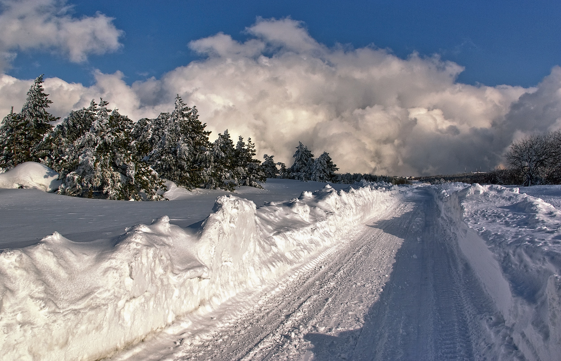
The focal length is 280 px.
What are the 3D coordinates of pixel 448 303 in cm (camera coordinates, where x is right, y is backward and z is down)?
(276, -460, 202)

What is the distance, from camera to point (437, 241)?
899 centimetres

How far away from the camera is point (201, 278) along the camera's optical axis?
4.27 metres

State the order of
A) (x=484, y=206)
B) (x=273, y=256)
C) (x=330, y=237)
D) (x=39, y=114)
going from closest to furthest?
(x=273, y=256) < (x=330, y=237) < (x=484, y=206) < (x=39, y=114)

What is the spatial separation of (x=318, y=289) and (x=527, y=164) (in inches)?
2087

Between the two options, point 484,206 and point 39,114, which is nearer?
point 484,206

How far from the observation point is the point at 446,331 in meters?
3.77

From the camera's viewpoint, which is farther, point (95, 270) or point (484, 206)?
point (484, 206)

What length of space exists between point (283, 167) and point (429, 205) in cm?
4188

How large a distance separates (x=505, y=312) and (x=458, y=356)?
1.21 meters

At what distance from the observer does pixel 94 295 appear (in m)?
3.03

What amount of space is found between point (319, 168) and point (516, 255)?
4912 cm

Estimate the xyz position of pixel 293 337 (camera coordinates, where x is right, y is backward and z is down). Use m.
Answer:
(0.16, -3.58, 2.02)

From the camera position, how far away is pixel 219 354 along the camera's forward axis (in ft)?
10.7

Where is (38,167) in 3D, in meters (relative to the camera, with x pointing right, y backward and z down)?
(-14.39, -16.64, -0.76)

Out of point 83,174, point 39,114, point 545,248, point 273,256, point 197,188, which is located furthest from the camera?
point 39,114

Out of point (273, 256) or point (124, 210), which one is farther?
point (124, 210)

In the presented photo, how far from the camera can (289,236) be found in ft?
22.9

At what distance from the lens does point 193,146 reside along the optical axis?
78.7 feet

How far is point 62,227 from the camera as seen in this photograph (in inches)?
281

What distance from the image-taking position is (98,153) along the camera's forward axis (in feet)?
50.2

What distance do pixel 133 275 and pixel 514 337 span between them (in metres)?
4.60

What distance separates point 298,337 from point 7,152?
3372 centimetres
